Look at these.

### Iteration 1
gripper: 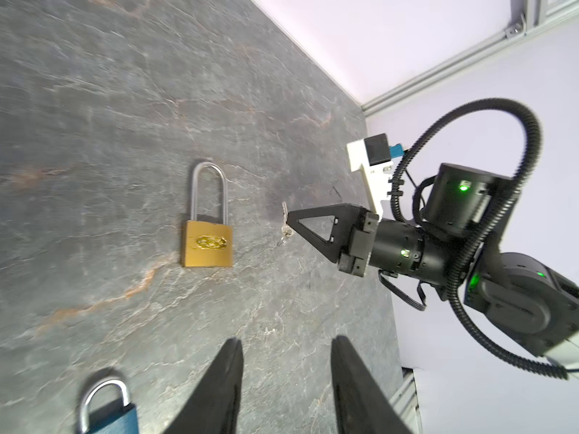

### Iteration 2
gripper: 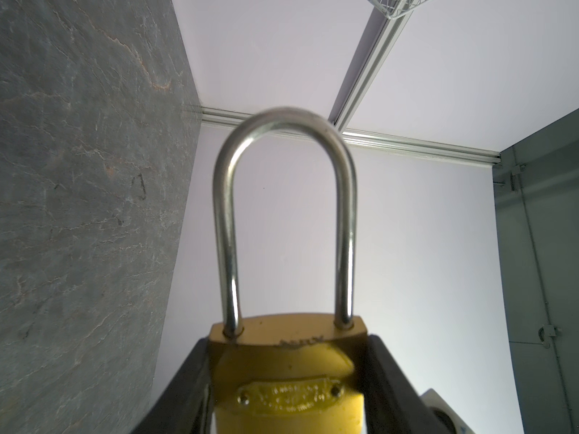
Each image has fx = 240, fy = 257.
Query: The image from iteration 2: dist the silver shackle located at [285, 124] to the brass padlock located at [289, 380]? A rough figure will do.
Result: 3 in
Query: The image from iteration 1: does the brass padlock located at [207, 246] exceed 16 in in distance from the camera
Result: no
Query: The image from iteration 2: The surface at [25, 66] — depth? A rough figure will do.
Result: 7 in
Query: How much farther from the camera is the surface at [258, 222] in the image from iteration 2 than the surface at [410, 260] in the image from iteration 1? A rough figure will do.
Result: 16 in
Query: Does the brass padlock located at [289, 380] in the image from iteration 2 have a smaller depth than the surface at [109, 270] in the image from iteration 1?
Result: yes
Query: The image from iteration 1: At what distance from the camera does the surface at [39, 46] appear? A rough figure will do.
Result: 8 in
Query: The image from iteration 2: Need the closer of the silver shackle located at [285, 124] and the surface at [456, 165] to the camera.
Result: the silver shackle located at [285, 124]
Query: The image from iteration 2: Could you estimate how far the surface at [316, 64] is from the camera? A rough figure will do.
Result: 21 in
